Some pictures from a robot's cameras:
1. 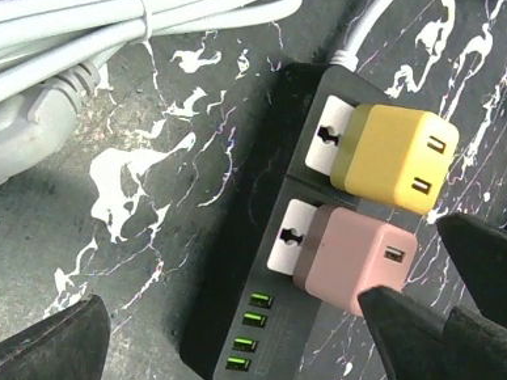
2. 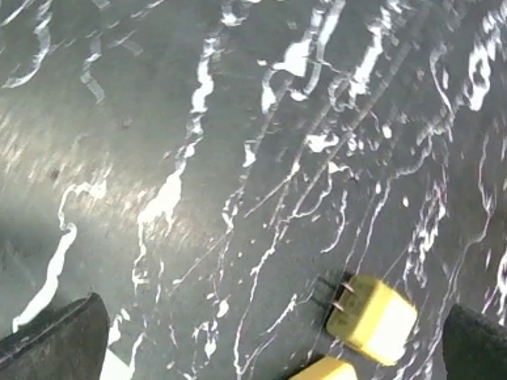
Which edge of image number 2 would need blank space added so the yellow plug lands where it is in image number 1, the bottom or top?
bottom
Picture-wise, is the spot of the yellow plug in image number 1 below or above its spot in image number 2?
above
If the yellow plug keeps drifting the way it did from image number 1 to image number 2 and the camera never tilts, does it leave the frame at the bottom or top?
bottom
